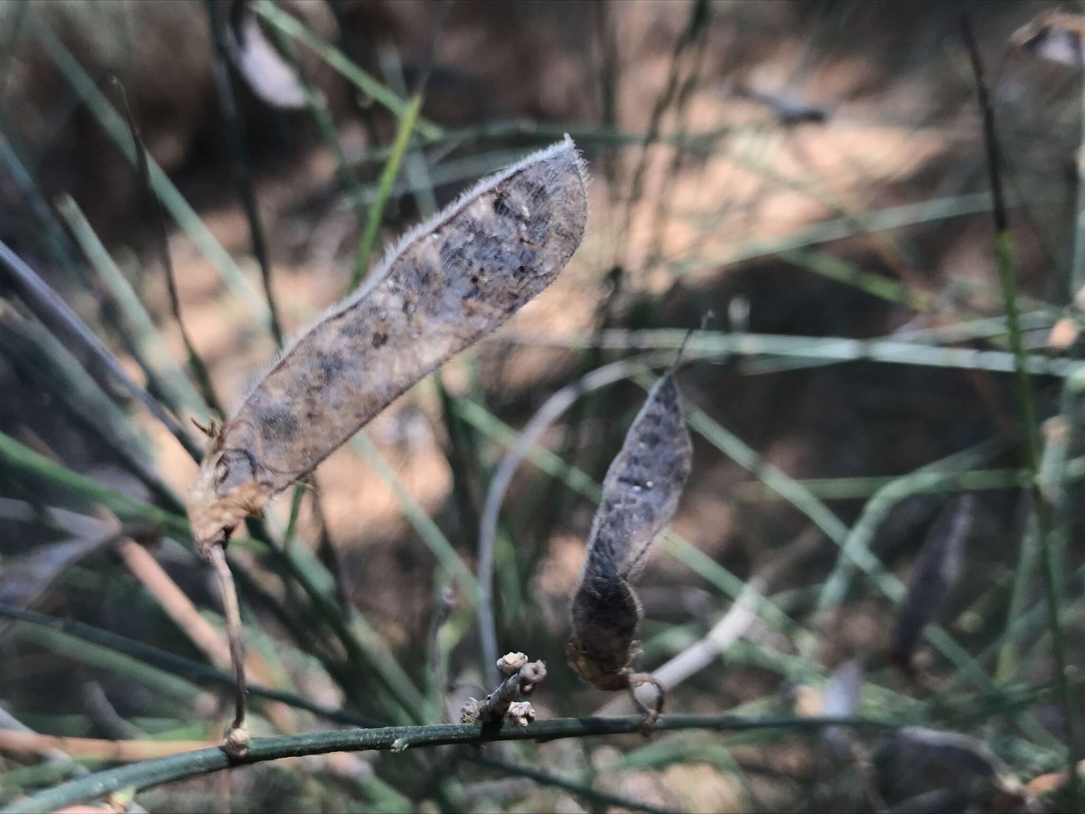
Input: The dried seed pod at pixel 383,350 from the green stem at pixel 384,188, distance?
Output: 39 millimeters
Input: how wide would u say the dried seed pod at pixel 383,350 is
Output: 8 millimeters
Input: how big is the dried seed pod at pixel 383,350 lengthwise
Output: 42 millimeters
